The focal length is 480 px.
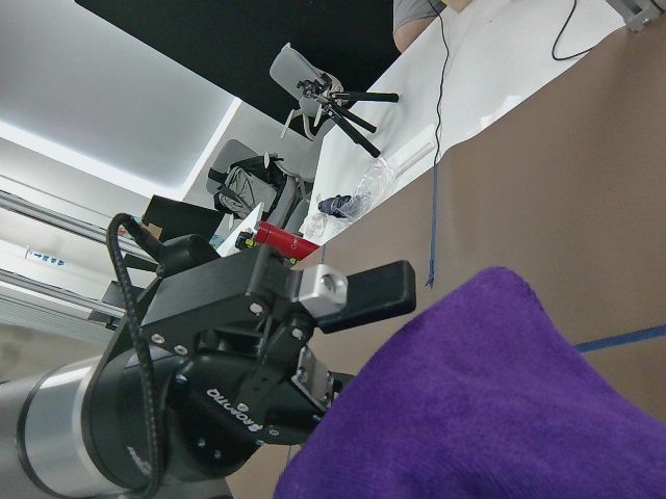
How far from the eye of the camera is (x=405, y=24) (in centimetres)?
146.8

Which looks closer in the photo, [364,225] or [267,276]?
[267,276]

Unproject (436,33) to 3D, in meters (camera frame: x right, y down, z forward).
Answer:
(0.283, -0.594, 1.333)

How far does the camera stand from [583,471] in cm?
13.5

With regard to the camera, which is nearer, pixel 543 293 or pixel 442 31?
pixel 543 293

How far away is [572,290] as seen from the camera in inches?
21.16

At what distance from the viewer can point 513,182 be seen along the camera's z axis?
68.6 cm

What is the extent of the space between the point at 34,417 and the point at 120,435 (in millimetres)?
56

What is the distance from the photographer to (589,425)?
148 millimetres

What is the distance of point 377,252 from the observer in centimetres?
95.4

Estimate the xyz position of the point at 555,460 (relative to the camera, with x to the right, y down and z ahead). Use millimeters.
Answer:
(63, 61, 137)

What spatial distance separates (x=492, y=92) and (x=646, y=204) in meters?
0.572

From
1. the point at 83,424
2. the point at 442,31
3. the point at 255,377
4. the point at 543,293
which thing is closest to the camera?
the point at 255,377

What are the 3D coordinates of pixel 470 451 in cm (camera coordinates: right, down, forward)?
(3.8, 5.7, 13.5)

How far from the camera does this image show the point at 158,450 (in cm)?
19.3

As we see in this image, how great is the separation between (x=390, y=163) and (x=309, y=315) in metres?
1.126

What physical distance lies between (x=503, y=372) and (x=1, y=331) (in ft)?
6.053

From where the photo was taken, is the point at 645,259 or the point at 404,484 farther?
the point at 645,259

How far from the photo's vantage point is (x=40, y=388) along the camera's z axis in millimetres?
235

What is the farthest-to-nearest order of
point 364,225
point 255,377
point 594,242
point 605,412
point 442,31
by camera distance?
point 442,31 > point 364,225 > point 594,242 > point 255,377 > point 605,412

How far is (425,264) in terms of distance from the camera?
0.800 m

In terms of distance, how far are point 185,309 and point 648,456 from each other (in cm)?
15.4

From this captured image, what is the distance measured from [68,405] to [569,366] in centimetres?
21.2
